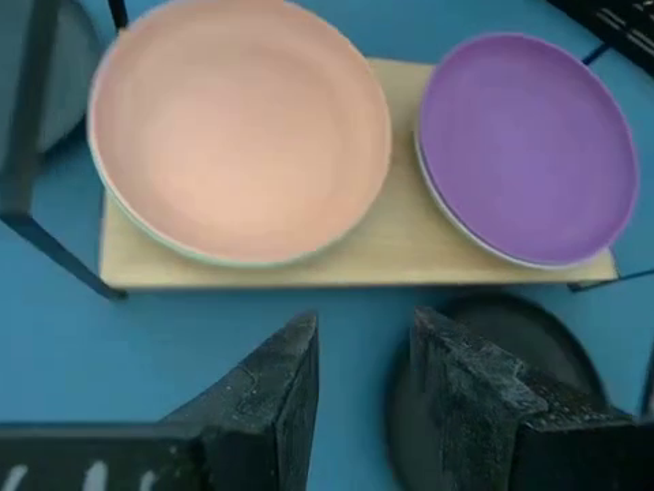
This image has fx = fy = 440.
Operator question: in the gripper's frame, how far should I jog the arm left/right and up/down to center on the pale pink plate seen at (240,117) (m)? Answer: 0.08 metres left / 0.04 metres up.
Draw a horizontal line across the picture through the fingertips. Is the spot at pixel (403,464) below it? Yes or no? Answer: Yes.
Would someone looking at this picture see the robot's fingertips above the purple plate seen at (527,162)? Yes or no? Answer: No.
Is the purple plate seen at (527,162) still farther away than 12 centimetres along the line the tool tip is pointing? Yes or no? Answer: Yes.
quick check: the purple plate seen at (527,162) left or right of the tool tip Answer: Right.
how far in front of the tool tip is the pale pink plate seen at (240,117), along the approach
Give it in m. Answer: 0.24 metres.
